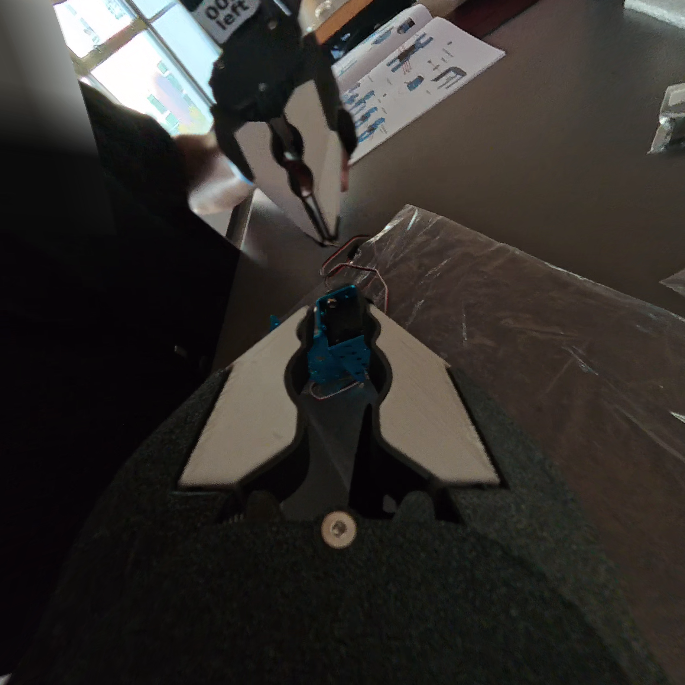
Query: Estimate the camera's range to the surface at (251, 263). Reply in plain English.
Result: Roughly 374 millimeters.
Query: How far away does the open booklet @ (410, 70) sit from the point where this was shot? Reply in plain English.
Result: Close to 384 millimeters.
Query: the camera and the surface at (672, 307) less than 80 millimeters apart?
Result: no
Query: I'm checking: the surface at (609, 447) further than 70 millimeters from the camera?
Result: yes
Query: i need the depth for the surface at (2, 441)
Reply in plain English.
Result: The surface at (2, 441) sits about 170 millimeters away.
Query: In this image, is the surface at (630, 123) over 100 millimeters away from the camera?
Result: yes
